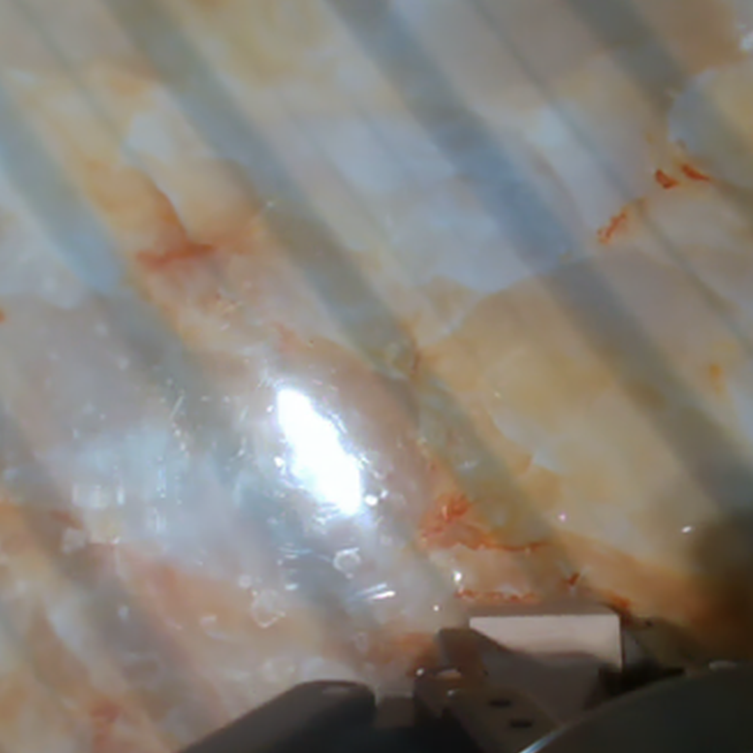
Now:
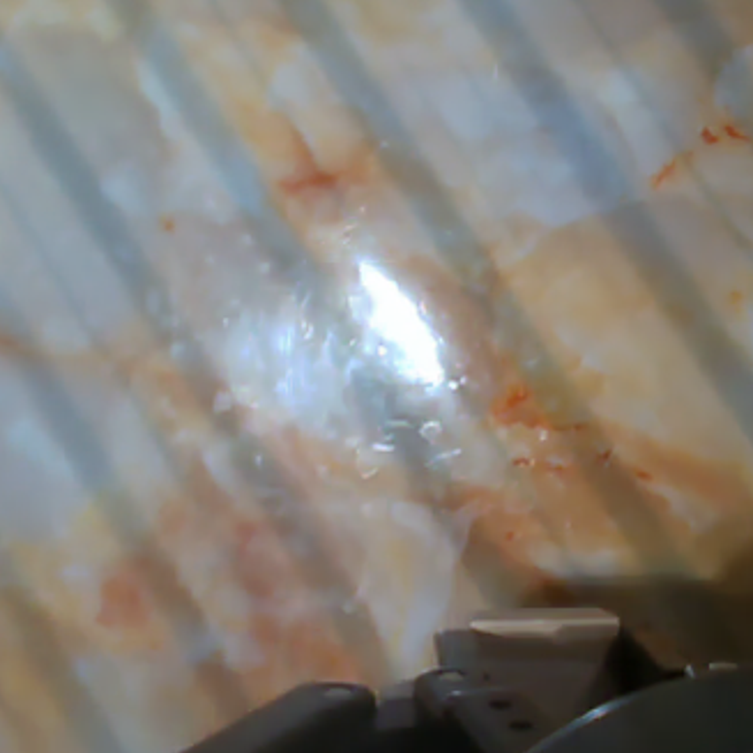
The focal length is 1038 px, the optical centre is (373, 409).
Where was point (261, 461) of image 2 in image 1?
[126, 615]
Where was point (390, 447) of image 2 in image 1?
[295, 586]
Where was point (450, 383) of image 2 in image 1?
[367, 497]
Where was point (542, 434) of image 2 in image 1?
[489, 556]
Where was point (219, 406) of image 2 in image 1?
[69, 545]
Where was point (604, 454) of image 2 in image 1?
[570, 579]
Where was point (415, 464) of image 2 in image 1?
[329, 605]
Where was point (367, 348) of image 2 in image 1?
[260, 459]
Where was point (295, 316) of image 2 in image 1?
[166, 422]
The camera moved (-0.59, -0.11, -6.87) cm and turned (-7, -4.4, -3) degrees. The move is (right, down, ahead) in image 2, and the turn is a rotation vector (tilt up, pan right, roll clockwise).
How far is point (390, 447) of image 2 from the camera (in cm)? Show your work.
Match in image 1: (295, 586)
Lens distortion: small
Without the rotation = (295, 586) rotated by (7, 4.4, 3) degrees = (370, 455)
Parallax in x = 370 - 390 = -20 px
Pixels from centre = 370 - 373 = -3 px
Depth = (focal length × move right - pixels from centre × move ahead) / parallax = (1038 × (-0.59) - (-3) × (-6.87)) / (-20) = (-612.42 - 20.61) / (-20) = -633.03 / (-20) = 31.7 cm
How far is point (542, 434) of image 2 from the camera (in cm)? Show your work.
Match in image 1: (489, 556)
Lens distortion: small
Without the rotation = (489, 556) rotated by (7, 4.4, 3) degrees = (564, 437)
Parallax in x = 564 - 542 = 22 px
Pixels from centre = 564 - 373 = 191 px
Depth = (focal length × move right - pixels from centre × move ahead) / parallax = (1038 × (-0.59) - 191 × (-6.87)) / 22 = (-612.42 - (-1312.17)) / 22 = 699.75 / 22 = 31.8 cm
